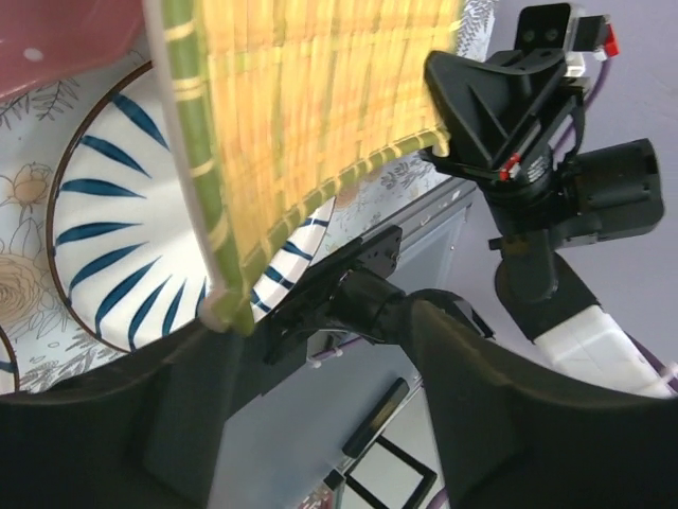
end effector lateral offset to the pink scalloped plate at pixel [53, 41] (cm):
10.6 to the left
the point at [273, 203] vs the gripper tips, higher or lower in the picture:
higher
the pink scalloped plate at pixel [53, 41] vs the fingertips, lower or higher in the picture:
higher
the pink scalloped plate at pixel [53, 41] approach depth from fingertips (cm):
8.3
